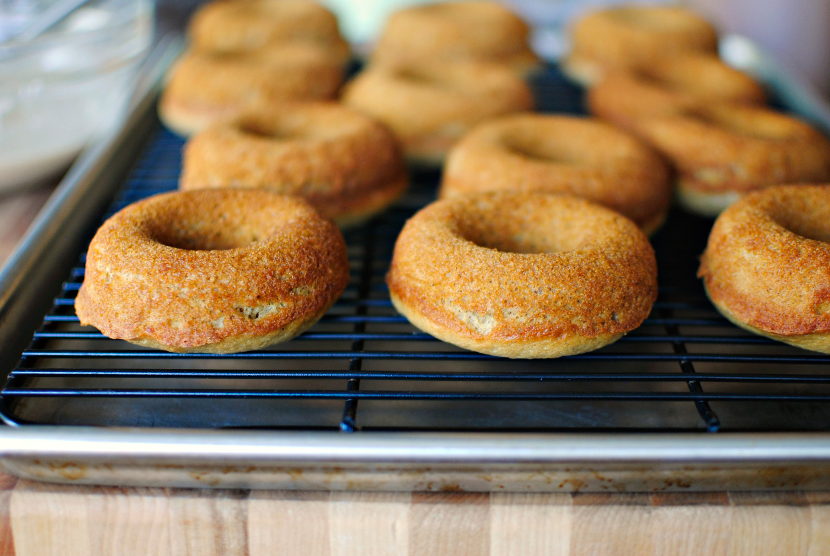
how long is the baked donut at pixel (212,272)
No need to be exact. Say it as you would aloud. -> Seventy-six millimetres
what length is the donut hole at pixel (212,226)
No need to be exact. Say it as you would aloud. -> Forty-four millimetres
